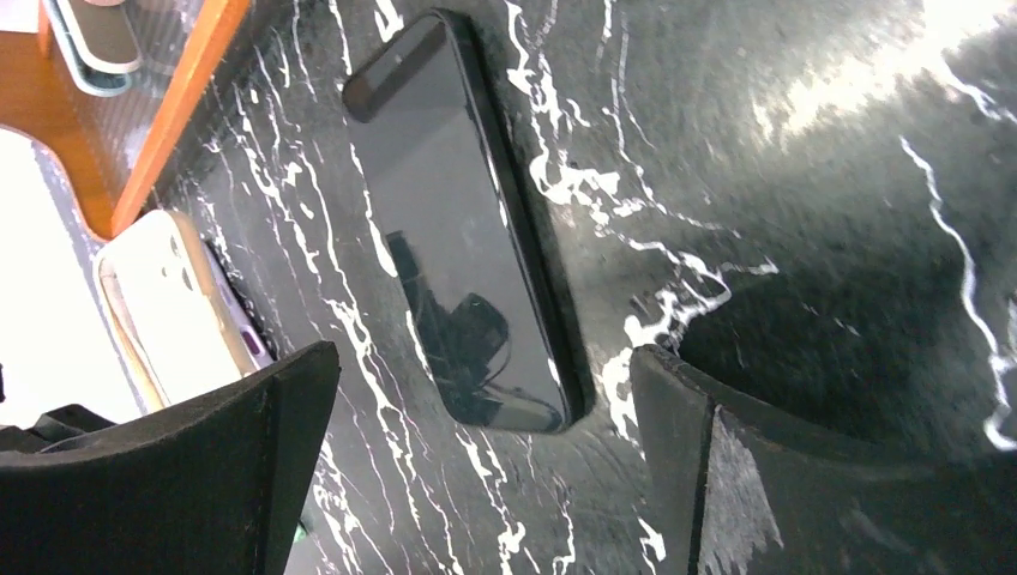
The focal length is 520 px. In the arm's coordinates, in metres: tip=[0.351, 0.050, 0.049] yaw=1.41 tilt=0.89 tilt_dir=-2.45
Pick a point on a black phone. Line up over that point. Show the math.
Black phone: pixel (446, 200)
Spot straight below the gripper: (548, 323)
Error right in the picture: about -0.045 m
Error up in the picture: about 0.035 m
Picture right, in the arm's axes = (cos(yaw), sin(yaw)) = (cos(1.41), sin(1.41)) = (0.160, 0.987)
Picture up, in the arm's axes = (-sin(yaw), cos(yaw)) = (-0.987, 0.160)
Move = error right * picture right + error up * picture up = -0.045 * (0.160, 0.987) + 0.035 * (-0.987, 0.160) = (-0.042, -0.039) m
New position = tip + move = (0.351, 0.050) + (-0.042, -0.039) = (0.309, 0.011) m
Distance to move = sqrt((-0.042)^2 + (-0.039)^2) = 0.057 m
Lined up before moving (within 0.02 m)? 0.057 >= 0.02, so no
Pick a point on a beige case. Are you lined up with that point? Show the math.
Beige case: pixel (178, 340)
Spot straight below the gripper: (548, 323)
Error right in the picture: about -0.182 m
Error up in the picture: about -0.041 m
Picture right, in the arm's axes = (cos(yaw), sin(yaw)) = (cos(1.41), sin(1.41)) = (0.160, 0.987)
Picture up, in the arm's axes = (-sin(yaw), cos(yaw)) = (-0.987, 0.160)
Move = error right * picture right + error up * picture up = -0.182 * (0.160, 0.987) + (-0.041) * (-0.987, 0.160) = (0.011, -0.186) m
New position = tip + move = (0.351, 0.050) + (0.011, -0.186) = (0.362, -0.136) m
Distance to move = sqrt(0.011^2 + (-0.186)^2) = 0.186 m
Lined up (within 0.02 m)? 0.186 >= 0.02, so no
